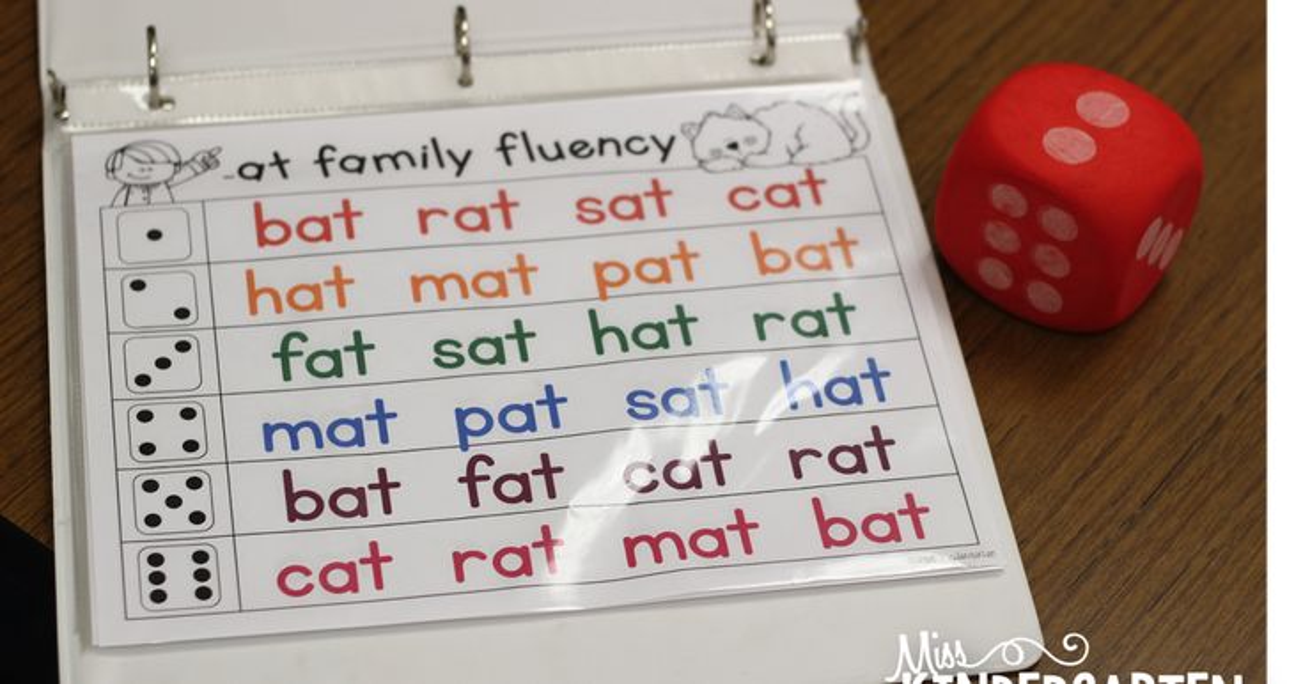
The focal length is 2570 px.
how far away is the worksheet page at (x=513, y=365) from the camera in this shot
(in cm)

Roughly 81.8 cm.

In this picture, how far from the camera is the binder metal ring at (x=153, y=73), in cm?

86.4 cm, roughly.

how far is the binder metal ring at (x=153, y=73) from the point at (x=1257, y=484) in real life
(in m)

Roughly 0.389 m.

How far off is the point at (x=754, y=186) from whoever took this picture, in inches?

That's 34.1 in.

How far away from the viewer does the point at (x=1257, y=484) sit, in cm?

The camera is 82.5 cm from the point at (x=1257, y=484).

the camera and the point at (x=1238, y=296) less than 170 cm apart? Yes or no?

yes

